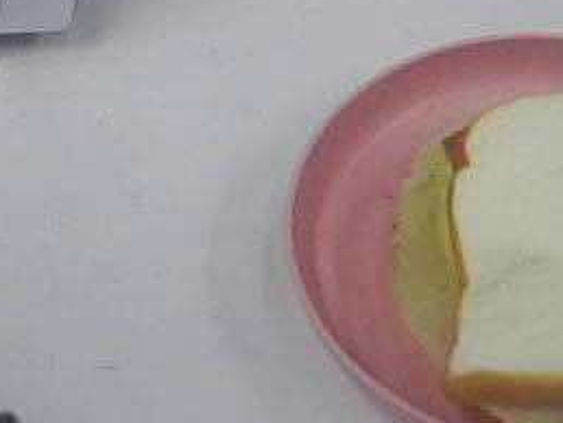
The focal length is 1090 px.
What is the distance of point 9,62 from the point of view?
1.735ft

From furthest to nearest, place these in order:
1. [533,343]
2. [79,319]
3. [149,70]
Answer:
[149,70]
[79,319]
[533,343]

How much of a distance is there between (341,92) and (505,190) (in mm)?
129

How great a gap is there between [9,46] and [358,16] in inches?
6.69

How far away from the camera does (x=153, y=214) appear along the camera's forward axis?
460 millimetres

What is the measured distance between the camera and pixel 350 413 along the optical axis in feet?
1.28

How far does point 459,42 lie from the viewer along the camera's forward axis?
0.47 m

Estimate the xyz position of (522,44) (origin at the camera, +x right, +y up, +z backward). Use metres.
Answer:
(0.106, 0.073, -0.472)

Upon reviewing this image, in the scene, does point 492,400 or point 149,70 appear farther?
point 149,70

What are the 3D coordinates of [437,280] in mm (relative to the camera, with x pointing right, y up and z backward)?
(57, -25, -392)

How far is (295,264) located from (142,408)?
0.08m

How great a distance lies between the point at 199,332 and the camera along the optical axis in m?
0.42

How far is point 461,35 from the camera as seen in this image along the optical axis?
52.3 cm

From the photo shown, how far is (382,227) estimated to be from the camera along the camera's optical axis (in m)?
0.44

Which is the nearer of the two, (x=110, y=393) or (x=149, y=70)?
(x=110, y=393)

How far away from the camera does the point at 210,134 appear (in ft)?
1.60

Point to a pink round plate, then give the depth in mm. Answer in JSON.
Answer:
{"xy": [352, 195], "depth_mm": 446}

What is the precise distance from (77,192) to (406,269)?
151 millimetres
